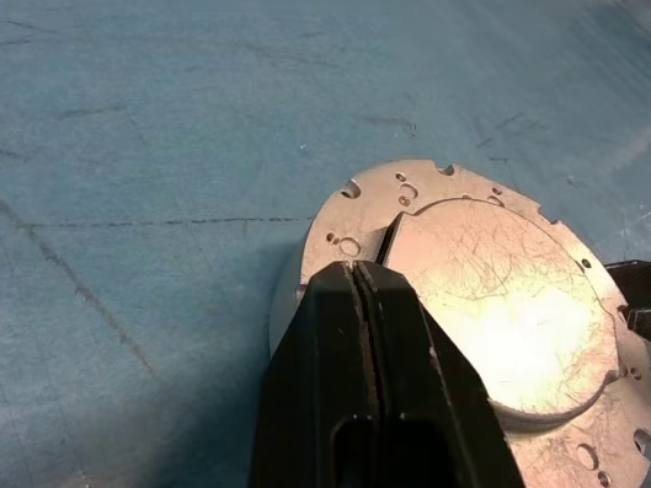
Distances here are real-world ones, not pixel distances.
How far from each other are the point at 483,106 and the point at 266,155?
157mm

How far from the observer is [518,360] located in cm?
10.4

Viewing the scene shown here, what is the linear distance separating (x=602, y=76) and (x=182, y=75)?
1.268 ft

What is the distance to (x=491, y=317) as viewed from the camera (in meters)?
0.11

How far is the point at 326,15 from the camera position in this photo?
0.808 ft

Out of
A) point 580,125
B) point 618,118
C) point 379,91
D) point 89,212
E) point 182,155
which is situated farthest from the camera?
point 618,118

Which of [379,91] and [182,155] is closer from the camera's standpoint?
[182,155]

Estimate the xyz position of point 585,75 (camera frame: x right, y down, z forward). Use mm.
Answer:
(212, -138, 392)

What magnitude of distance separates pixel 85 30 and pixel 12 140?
5.9 cm

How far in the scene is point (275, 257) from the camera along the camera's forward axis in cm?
14.7

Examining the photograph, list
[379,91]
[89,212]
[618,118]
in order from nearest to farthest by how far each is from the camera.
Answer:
[89,212], [379,91], [618,118]

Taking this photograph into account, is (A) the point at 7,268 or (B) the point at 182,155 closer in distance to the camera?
(A) the point at 7,268

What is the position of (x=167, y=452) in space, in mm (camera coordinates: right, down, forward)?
(-35, 46, 105)

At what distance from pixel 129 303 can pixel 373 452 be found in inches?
3.16

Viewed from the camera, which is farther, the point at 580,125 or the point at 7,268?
the point at 580,125

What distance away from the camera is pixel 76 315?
0.11 meters

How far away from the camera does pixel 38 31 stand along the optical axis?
153mm

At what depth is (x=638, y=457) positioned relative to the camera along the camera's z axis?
0.11 metres

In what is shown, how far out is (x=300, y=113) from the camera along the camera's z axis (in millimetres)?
191

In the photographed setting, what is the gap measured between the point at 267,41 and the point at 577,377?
176 mm

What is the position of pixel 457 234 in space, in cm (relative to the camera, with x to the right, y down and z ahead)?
(3.2, -0.2, 11.9)

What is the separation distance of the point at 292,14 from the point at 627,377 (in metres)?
0.20

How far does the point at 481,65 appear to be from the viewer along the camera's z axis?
30.3cm
